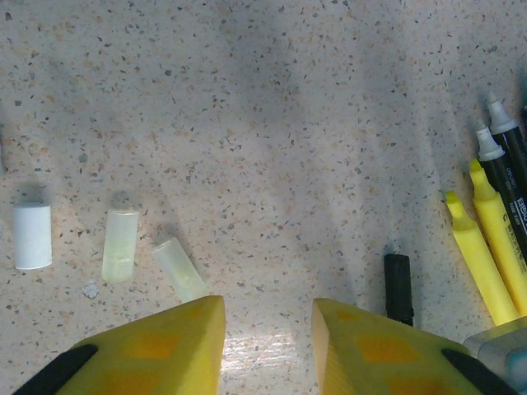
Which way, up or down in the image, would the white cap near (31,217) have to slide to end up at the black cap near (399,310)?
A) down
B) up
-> A
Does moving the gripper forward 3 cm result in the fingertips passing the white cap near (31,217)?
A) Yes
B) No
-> B
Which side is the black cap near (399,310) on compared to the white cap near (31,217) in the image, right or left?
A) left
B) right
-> B
